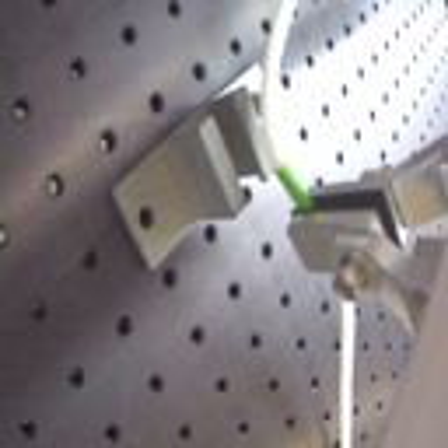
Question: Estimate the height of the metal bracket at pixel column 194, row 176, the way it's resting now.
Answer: approx. 0.029m

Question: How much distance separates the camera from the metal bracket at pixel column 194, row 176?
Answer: approx. 0.142m

